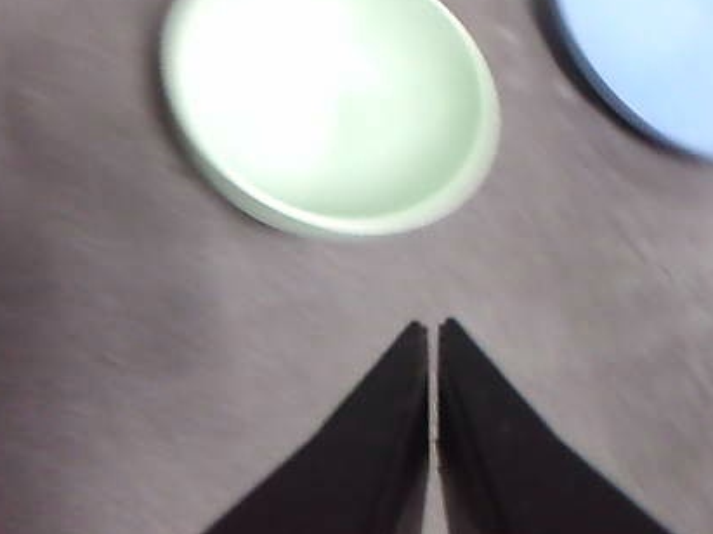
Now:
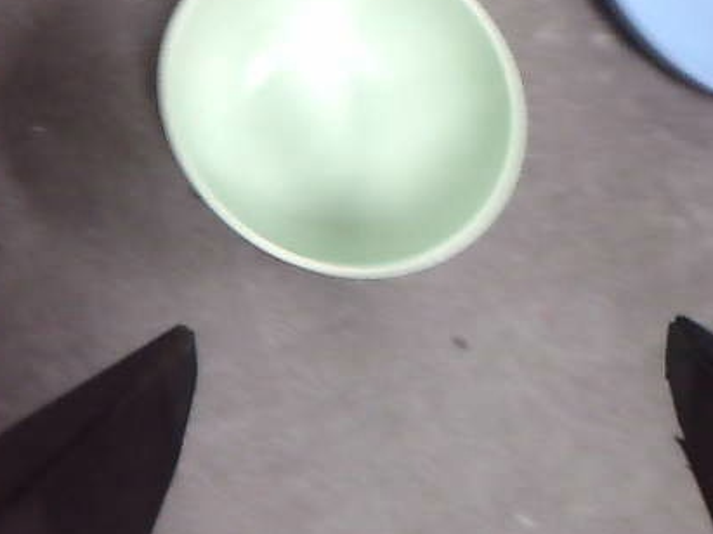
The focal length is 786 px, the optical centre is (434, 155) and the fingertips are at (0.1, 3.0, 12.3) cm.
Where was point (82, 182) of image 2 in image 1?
[73, 146]
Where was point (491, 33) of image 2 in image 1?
[475, 56]
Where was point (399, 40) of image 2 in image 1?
[390, 58]
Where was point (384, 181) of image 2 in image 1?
[361, 170]
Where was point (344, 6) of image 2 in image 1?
[345, 22]
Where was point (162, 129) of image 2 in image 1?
[161, 98]
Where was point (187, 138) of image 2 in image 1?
[187, 96]
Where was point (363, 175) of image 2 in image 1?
[342, 165]
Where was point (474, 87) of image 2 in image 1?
[453, 100]
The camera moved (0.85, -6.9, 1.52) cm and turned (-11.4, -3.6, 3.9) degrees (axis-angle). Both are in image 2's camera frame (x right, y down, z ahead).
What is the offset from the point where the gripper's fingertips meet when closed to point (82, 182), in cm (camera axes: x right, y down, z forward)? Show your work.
Same point in image 1: (73, 146)
Lens distortion: small
With the camera's turn undone = (73, 146) rotated by (11.4, 3.6, -3.9) degrees = (120, 13)
Shift in y = 13 - 182 = -169 px
Pixels from centre = 13 - 155 = -142 px
Depth = (focal length · move down - pixels from centre · move ahead) / shift = (786 · (-6.9) - (-142) · 1.52) / (-169) = (-5423.4 - (-215.84)) / (-169) = -5207.56 / (-169) = 30.8 cm
Right of the camera = (x - centre x) · depth / focal length = (82 - 434) · 30.8 / 786 = -13.8 cm
Down from the camera = (y - centre y) · depth / focal length = (182 - 155) · 30.8 / 786 = 1.1 cm
Offset = (right, down, depth) - fingertips = (-13.8, 1.1, 30.8) - (0.1, 3.0, 12.3) = (-13.9, -1.9, 18.5) cm
If I closed now, would that point be between the fingertips? no
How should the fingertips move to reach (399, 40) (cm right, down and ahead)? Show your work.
Same point in image 1: (390, 58)
Lens distortion: small
With the camera's turn undone = (390, 58) rotated by (11.4, 3.6, -3.9) degrees = (426, -105)
Shift in y = -105 - 40 = -145 px
Pixels from centre = -105 - 155 = -260 px
Depth = (focal length · move down - pixels from centre · move ahead) / shift = (786 · (-6.9) - (-260) · 1.52) / (-145) = (-5423.4 - (-395.2)) / (-145) = -5028.2 / (-145) = 34.7 cm
Right of the camera = (x - centre x) · depth / focal length = (399 - 434) · 34.7 / 786 = -1.5 cm
Down from the camera = (y - centre y) · depth / focal length = (40 - 155) · 34.7 / 786 = -5.1 cm
Offset = (right, down, depth) - fingertips = (-1.5, -5.1, 34.7) - (0.1, 3.0, 12.3) = (-1.6, -8.1, 22.4) cm
If I closed now, would that point be between the fingertips? no
